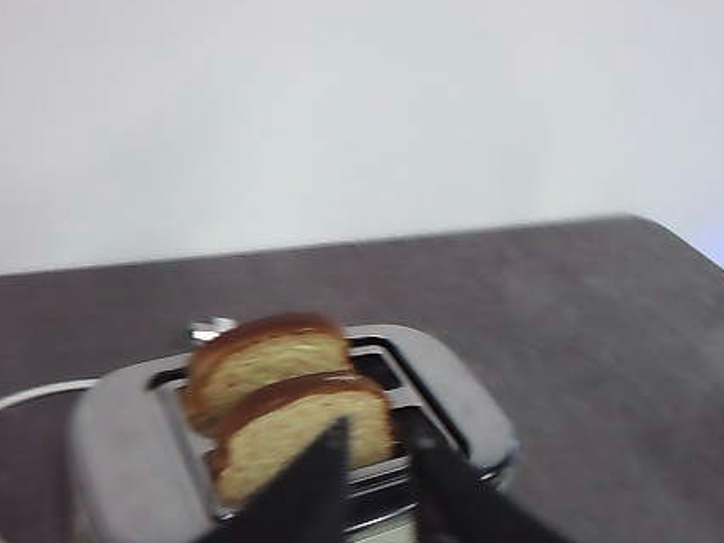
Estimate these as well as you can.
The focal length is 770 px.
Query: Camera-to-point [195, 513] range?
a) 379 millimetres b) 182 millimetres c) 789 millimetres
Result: a
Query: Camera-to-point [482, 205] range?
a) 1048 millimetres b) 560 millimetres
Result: a
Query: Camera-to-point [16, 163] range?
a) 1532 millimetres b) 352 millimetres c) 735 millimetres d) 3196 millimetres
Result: c
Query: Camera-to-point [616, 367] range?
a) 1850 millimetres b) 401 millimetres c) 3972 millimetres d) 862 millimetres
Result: d
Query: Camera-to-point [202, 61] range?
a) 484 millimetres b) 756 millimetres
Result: b
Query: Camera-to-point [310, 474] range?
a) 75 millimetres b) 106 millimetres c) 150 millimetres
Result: b
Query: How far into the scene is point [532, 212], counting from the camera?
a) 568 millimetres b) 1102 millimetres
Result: b
